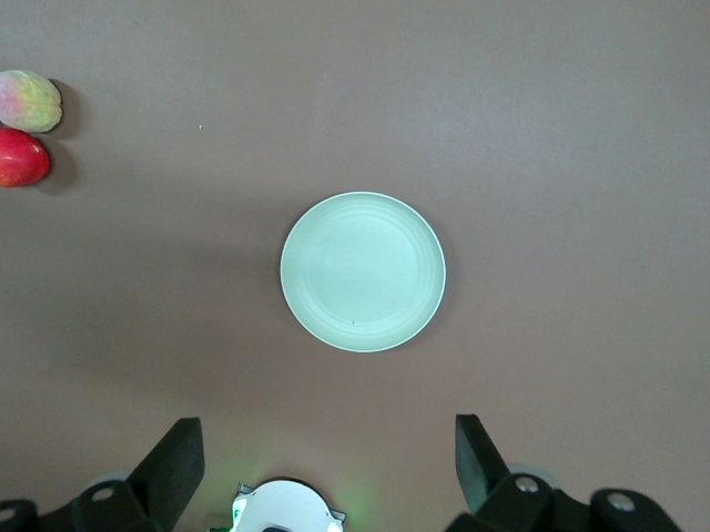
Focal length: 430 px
Range to the red fruit at pixel <23, 154>?
=> 55.9 centimetres
how wide the green plate is?
=> 22.5 centimetres
Could you estimate how far the pink-and-yellow-green fruit at pixel <30, 102> is from the camera?
=> 54.3 centimetres
What's the depth to the green plate?
=> 60.1 centimetres
